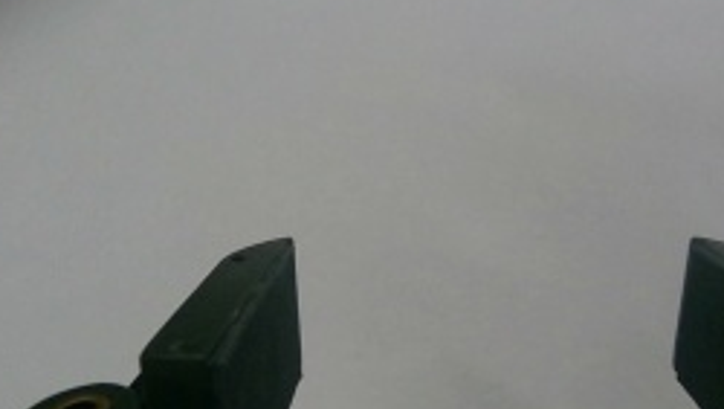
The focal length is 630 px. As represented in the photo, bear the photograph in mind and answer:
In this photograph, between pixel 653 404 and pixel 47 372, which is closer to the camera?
pixel 653 404

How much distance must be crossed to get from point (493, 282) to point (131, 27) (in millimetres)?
201

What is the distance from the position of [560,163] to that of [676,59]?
0.057 meters

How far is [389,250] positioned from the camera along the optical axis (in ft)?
0.635

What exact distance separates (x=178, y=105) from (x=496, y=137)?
0.125m

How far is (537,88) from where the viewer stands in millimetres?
213

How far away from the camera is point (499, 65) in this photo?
223 mm

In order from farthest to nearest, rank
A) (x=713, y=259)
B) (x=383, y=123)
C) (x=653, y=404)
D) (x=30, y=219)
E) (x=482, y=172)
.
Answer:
1. (x=30, y=219)
2. (x=383, y=123)
3. (x=482, y=172)
4. (x=653, y=404)
5. (x=713, y=259)

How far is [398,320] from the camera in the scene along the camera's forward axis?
180 mm

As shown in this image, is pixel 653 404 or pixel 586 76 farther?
pixel 586 76

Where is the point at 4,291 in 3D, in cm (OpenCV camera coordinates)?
(-12.1, 3.0, 22.7)

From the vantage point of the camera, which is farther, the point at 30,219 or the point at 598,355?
the point at 30,219

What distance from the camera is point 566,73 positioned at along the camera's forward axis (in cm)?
21.3

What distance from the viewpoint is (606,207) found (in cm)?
18.2

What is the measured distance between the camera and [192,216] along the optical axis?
22.2 cm

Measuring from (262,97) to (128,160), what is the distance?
2.15 inches

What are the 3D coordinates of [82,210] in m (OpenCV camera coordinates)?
(-0.099, 0.003, 0.238)

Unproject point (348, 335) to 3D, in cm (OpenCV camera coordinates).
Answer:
(-0.3, 3.8, 18.2)

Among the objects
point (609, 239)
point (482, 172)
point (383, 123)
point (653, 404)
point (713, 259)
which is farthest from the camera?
point (383, 123)

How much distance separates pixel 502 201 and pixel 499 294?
0.103ft

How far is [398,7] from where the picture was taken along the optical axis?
252 millimetres

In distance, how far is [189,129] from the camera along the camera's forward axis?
0.805 ft

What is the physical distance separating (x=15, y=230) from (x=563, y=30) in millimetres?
210
